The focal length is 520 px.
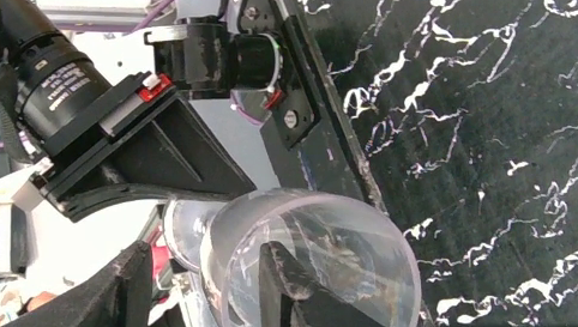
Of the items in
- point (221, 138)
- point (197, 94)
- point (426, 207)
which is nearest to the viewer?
point (426, 207)

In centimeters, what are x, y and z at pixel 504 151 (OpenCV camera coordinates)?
(14.6, -0.8, 37.6)

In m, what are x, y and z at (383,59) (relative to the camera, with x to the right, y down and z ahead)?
(0.080, -0.090, 0.468)

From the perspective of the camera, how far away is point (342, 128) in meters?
0.525

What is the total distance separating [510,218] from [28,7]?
35.1 centimetres

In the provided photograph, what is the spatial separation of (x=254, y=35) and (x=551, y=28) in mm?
313

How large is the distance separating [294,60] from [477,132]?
24.2 centimetres

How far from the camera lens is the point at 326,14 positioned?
1.736 ft

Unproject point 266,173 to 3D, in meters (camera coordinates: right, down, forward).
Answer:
(-0.030, 0.012, 0.651)

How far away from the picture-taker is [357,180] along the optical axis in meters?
0.514

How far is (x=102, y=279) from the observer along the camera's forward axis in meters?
0.105

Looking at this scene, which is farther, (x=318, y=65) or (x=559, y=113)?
(x=318, y=65)

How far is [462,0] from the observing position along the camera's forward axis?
395 mm

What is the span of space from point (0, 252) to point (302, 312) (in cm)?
25.3

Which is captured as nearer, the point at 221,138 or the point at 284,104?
the point at 284,104

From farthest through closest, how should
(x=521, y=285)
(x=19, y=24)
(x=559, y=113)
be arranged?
1. (x=521, y=285)
2. (x=559, y=113)
3. (x=19, y=24)

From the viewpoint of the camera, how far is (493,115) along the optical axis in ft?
1.250

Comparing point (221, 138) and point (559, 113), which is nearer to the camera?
point (559, 113)

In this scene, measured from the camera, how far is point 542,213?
0.356 metres

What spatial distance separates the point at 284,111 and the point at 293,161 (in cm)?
5.7

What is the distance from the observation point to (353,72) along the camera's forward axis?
50.1cm

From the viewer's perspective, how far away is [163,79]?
308 mm
